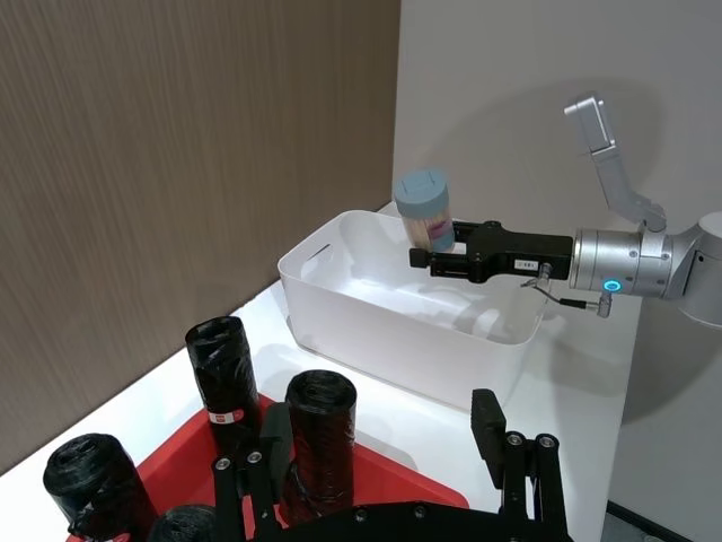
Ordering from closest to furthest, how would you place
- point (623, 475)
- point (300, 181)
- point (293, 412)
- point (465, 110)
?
point (293, 412), point (300, 181), point (465, 110), point (623, 475)

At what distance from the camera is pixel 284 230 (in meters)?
0.669

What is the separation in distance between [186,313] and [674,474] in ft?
3.197

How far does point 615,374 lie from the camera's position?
1.745 ft

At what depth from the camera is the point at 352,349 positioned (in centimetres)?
51.6

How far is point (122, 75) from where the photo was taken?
404 mm

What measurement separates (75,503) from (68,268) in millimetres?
230

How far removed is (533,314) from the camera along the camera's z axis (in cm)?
54.4

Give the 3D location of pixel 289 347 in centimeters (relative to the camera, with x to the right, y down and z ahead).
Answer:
(-9.4, 10.5, 56.9)

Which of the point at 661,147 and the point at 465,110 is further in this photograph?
the point at 465,110

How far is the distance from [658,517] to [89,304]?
1157mm

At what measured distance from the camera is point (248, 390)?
1.219 feet

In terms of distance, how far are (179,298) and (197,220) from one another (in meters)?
0.097

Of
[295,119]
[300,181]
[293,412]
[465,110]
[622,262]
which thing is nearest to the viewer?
[293,412]

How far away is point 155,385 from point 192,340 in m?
0.220

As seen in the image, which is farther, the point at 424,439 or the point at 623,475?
the point at 623,475

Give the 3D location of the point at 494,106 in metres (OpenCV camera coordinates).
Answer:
(0.222, -0.266, 0.746)

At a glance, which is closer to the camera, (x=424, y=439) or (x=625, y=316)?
(x=424, y=439)

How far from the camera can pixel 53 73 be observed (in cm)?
35.8

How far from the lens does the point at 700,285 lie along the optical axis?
1.159ft

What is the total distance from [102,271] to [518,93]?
64.9cm

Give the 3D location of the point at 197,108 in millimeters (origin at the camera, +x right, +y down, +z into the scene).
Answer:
(-179, -169, 481)

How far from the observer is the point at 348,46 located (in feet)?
2.191
